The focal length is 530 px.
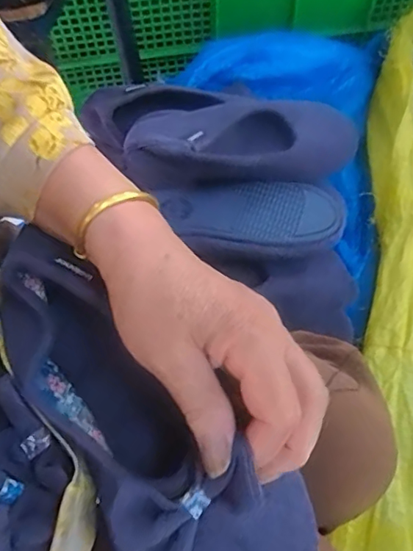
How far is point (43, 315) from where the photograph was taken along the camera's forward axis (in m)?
0.294

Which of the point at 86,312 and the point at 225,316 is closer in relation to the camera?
the point at 225,316

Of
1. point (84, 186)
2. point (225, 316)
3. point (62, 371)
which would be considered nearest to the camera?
point (225, 316)

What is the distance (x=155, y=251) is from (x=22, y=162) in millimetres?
93

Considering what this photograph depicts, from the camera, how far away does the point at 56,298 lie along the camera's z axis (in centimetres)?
31.3

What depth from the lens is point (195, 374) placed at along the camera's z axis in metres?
0.251

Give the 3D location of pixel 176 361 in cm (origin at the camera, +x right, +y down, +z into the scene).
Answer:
(-1.4, 4.0, 24.7)

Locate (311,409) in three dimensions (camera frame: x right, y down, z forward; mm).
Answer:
(51, 65, 260)

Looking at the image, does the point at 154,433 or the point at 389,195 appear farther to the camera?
the point at 389,195

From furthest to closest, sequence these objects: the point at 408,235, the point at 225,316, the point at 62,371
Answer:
the point at 408,235 → the point at 62,371 → the point at 225,316

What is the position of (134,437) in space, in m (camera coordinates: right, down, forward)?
(-0.041, 0.091, 0.302)

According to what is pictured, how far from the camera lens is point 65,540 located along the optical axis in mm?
270

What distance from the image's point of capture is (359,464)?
1.069 feet

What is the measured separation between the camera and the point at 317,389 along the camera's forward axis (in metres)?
0.260

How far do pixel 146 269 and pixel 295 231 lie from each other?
293 millimetres

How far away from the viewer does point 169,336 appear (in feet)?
0.814

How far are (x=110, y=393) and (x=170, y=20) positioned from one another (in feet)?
2.663

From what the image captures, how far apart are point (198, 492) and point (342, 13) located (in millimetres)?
964

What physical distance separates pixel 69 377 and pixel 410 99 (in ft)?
2.203

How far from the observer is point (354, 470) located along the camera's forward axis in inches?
12.86

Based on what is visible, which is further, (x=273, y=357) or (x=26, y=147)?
(x=26, y=147)

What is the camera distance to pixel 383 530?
578 mm

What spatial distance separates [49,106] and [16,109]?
0.019m
